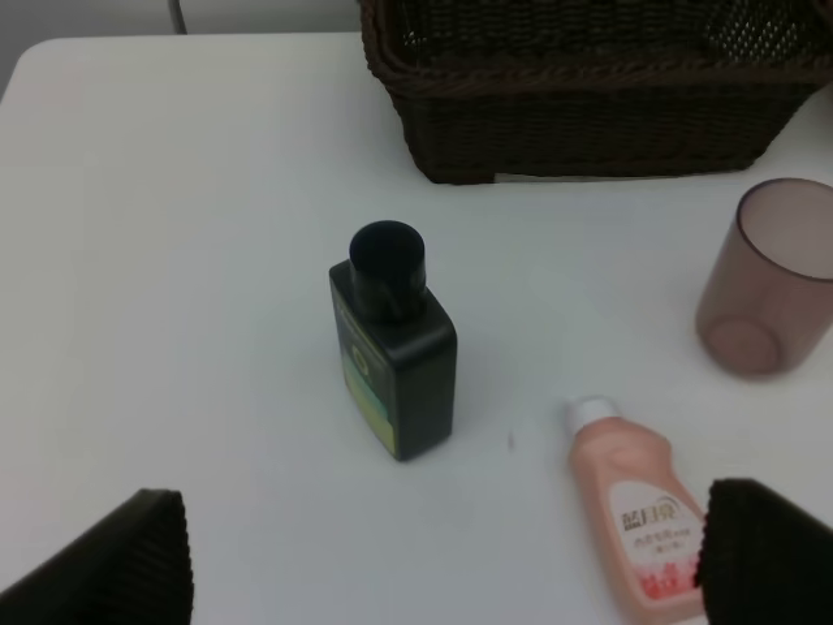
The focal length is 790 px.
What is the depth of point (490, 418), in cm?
44.7
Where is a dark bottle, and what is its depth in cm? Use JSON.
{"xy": [397, 353], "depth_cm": 34.8}
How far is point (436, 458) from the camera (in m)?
0.432
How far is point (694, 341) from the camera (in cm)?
47.9
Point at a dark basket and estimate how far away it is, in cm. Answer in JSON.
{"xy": [586, 117], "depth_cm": 50.4}
